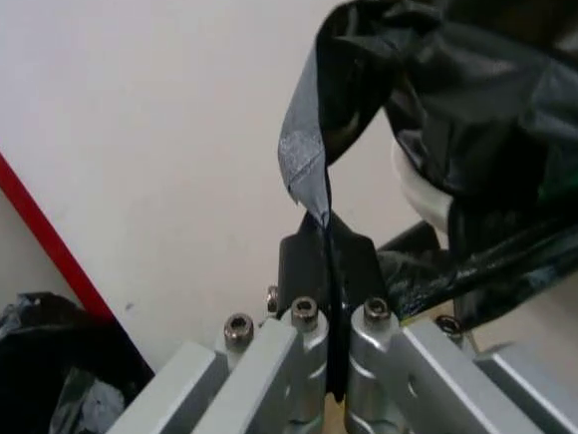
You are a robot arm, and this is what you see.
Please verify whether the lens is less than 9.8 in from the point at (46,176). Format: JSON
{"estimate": false}
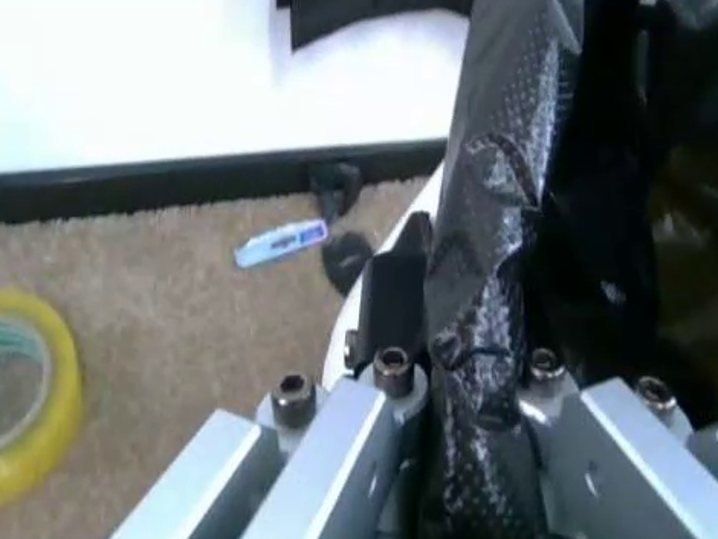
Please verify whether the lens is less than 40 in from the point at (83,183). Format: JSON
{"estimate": true}
